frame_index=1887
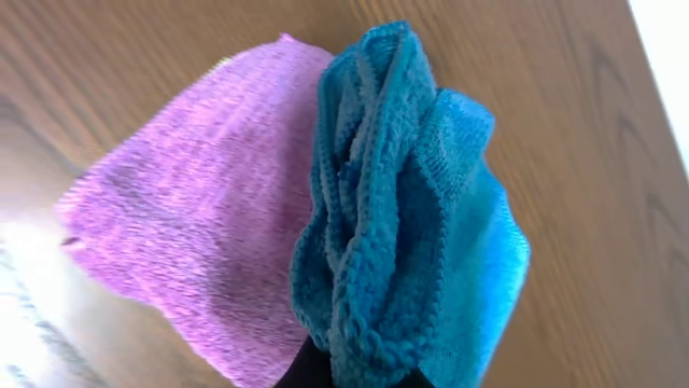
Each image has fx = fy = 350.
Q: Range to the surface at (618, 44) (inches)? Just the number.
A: 15.6
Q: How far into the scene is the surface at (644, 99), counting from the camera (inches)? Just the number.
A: 16.7
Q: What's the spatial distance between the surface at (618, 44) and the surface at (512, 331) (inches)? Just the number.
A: 13.7
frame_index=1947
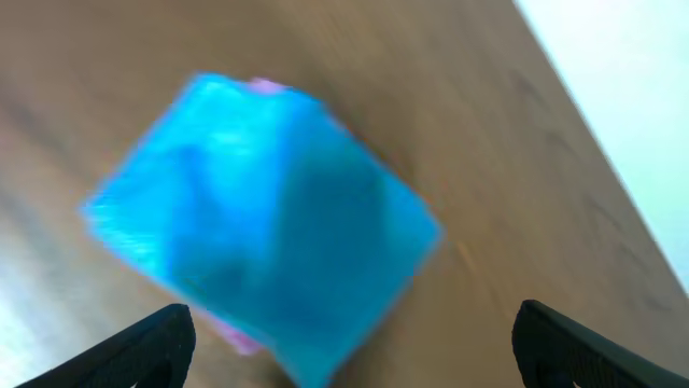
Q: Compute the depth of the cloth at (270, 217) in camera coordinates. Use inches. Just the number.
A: 7.0
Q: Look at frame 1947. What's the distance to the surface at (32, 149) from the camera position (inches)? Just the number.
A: 8.2
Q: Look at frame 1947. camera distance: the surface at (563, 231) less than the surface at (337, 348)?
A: No.
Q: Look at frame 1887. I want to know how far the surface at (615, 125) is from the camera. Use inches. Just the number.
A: 15.5
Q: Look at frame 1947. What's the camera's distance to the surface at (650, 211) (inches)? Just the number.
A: 22.8
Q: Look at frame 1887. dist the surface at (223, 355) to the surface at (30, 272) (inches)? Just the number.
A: 3.9
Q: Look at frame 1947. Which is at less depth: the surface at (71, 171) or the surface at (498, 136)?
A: surface at (71, 171)
